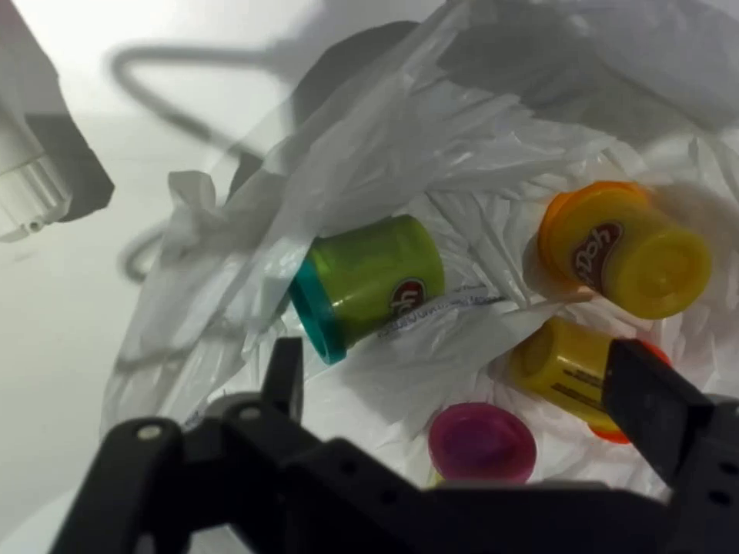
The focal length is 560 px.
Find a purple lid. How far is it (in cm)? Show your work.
Position in the image: (482, 441)
Edges: (428, 440), (535, 444)
Span in pixels = √((535 - 428)² + (444 - 440)²) = 107 px
Physical span ≈ 5.1 cm
Depth = focal length · physical span / span in pixels = 560 · 5.1 / 107 = 26.7 cm
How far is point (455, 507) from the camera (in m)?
0.09
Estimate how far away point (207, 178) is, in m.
0.23
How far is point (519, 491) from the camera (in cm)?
9.5
